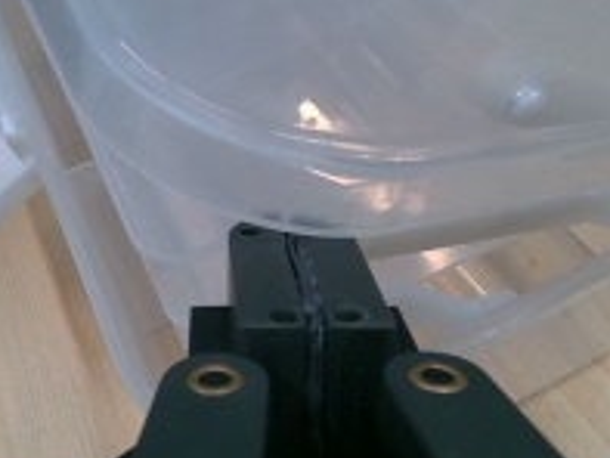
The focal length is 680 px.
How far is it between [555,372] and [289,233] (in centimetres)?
16.8

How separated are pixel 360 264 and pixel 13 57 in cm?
18.8

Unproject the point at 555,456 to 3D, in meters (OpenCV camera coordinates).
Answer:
(0.021, 0.020, 0.061)

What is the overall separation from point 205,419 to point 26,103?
18.4 centimetres

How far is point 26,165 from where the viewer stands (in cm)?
21.5

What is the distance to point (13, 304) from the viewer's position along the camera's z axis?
28.5 cm

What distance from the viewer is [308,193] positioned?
0.396 feet

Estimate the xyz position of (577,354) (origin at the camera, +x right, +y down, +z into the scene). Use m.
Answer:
(0.093, 0.043, 0.245)

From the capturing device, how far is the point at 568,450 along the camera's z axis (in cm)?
24.1

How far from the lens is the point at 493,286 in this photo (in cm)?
27.8

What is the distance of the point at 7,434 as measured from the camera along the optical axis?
25.1 centimetres

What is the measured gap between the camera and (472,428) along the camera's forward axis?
0.208 ft

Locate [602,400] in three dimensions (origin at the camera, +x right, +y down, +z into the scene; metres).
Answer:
(0.104, 0.061, 0.251)

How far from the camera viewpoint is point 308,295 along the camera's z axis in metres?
0.088

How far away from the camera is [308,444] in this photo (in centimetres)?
8.2
